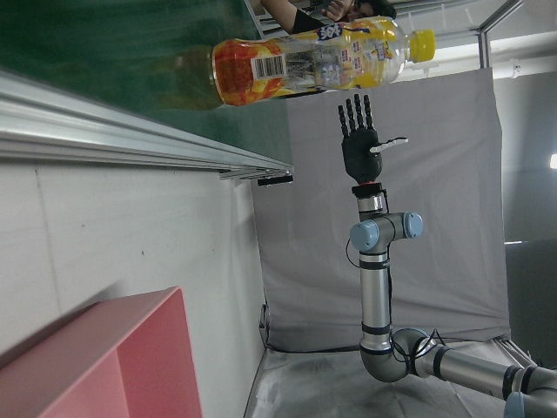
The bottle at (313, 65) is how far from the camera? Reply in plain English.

It's roughly 16.5 inches from the lens.

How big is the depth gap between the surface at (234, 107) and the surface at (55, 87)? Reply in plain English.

Close to 13.1 inches.

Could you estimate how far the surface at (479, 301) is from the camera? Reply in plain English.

I'd estimate 60.3 inches.

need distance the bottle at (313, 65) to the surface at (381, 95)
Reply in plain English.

Best guess: 46.0 inches.

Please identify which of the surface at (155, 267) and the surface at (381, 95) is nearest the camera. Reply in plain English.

It's the surface at (155, 267).

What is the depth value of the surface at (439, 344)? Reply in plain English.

Maybe 45.9 inches.

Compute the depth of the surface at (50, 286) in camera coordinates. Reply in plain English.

Roughly 16.8 inches.

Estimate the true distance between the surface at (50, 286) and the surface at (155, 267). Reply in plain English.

Roughly 10.1 inches in a straight line.

